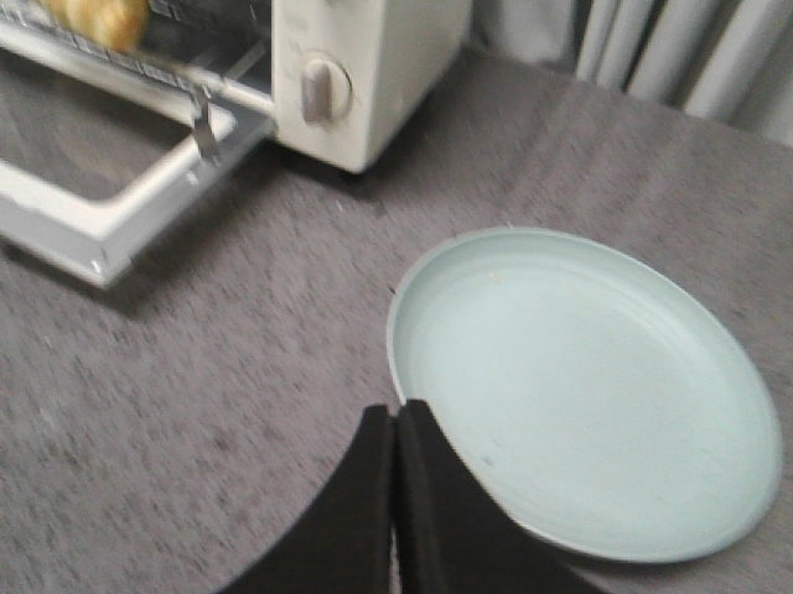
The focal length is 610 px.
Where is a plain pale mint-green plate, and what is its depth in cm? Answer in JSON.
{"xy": [592, 395], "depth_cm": 33.8}
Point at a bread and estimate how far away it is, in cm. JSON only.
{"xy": [114, 24], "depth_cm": 36.8}
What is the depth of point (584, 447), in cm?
31.4
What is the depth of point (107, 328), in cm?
31.9
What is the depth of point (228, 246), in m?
0.375
